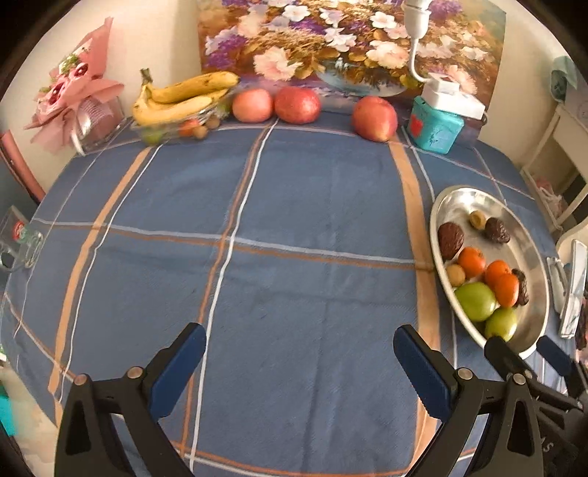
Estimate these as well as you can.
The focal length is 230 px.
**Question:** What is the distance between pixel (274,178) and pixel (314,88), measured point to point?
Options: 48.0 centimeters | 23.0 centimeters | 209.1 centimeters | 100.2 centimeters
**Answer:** 23.0 centimeters

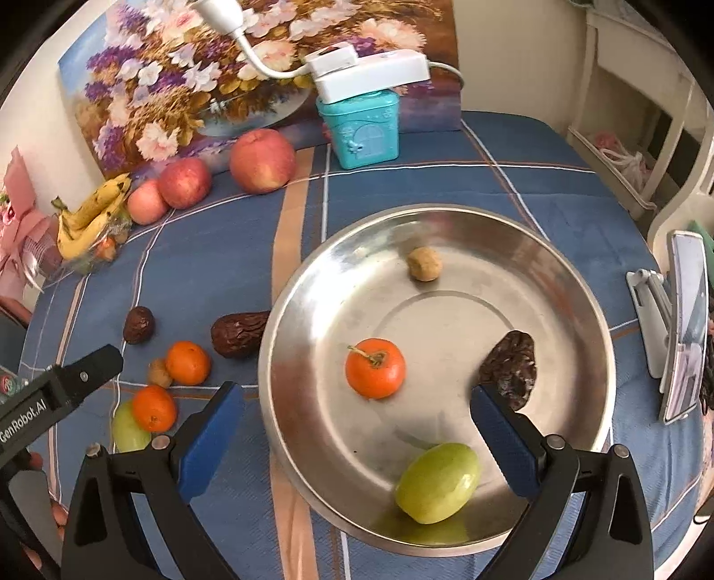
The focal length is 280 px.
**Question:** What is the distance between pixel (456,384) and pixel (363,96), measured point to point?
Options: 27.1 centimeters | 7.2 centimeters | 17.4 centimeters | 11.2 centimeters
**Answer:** 27.1 centimeters

